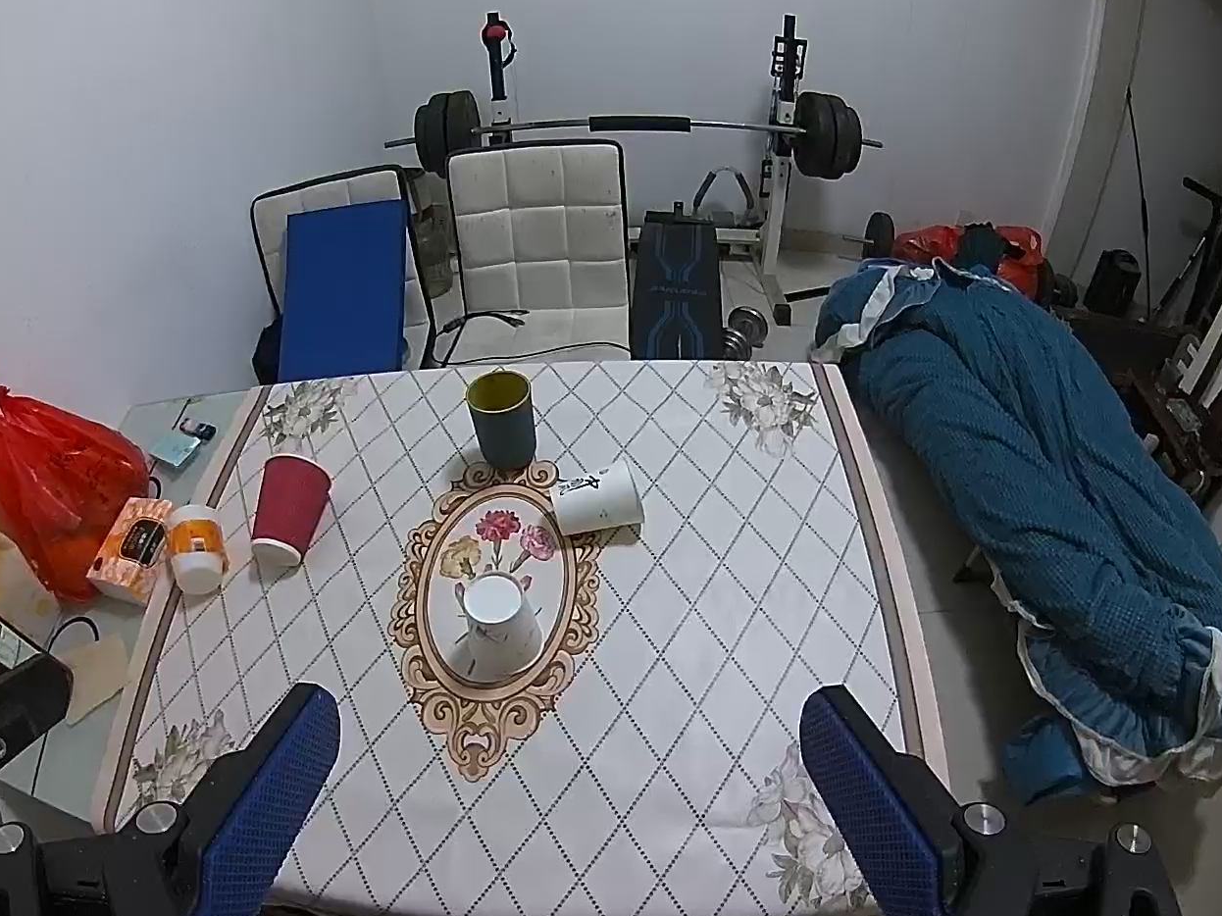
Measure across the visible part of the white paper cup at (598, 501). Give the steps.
Physical size ≈ 9.0 cm
Edge pixels: (555, 515), (637, 489)
Apparent size = sqrt((637 - 555)^2 + (515 - 489)^2) = 86 px
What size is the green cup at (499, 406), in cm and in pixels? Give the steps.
Physical size ≈ 12.2 cm
Edge pixels: (495, 371), (508, 471)
Apparent size = sqrt((508 - 495)^2 + (471 - 371)^2) = 101 px
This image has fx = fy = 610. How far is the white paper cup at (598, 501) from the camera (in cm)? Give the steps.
Distance = focal length * physical size / apparent size = 610 * 9.0 / 86 = 63.8 cm
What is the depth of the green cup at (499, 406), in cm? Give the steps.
Distance = focal length * physical size / apparent size = 610 * 12.2 / 101 = 73.7 cm
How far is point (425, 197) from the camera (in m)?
2.134
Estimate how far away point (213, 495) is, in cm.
76.6
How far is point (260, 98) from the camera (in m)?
1.137
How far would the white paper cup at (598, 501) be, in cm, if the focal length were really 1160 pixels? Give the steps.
Distance = focal length * physical size / apparent size = 1160 * 9.0 / 86 = 121.4 cm
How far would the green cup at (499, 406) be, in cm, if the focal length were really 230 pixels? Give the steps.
Distance = focal length * physical size / apparent size = 230 * 12.2 / 101 = 27.8 cm
